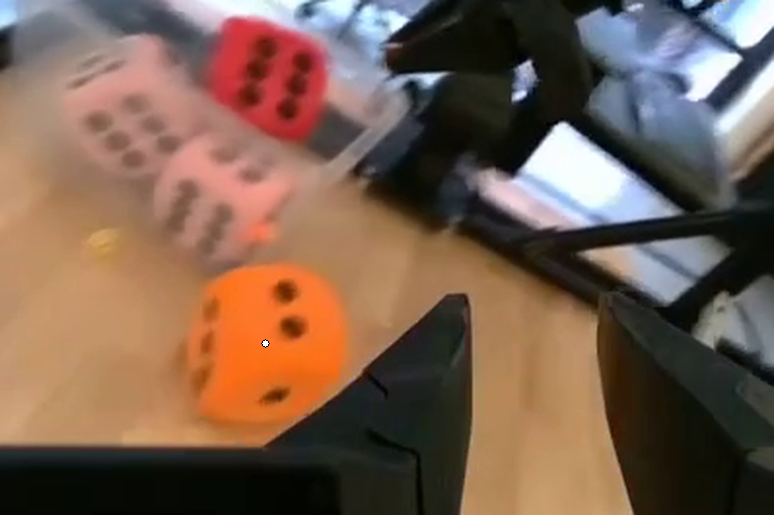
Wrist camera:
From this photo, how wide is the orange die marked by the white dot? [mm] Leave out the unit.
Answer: 106
